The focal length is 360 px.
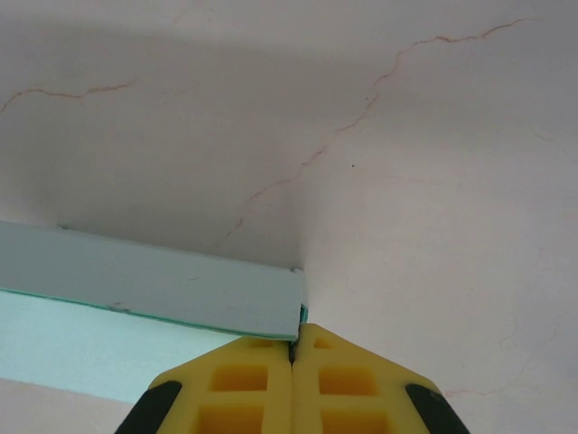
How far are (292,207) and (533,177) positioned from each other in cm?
14.3

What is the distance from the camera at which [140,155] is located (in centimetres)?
21.5

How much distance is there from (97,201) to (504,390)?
0.896ft

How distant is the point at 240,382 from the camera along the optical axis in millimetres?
73

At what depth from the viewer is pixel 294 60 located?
0.686 ft

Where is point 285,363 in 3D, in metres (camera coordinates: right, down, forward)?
(0.000, 0.029, 0.071)

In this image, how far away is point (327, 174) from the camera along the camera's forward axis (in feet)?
0.693

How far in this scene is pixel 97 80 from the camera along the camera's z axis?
8.45 inches

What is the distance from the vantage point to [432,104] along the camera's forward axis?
8.14 inches

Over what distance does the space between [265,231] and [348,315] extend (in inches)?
2.81

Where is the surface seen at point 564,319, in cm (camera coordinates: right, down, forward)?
(16.5, 6.1, 20.9)

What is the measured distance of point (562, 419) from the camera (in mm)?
212

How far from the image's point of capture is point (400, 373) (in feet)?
0.221

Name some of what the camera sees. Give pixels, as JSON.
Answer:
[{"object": "box", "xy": [163, 285]}]

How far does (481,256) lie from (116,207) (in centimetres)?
22.2
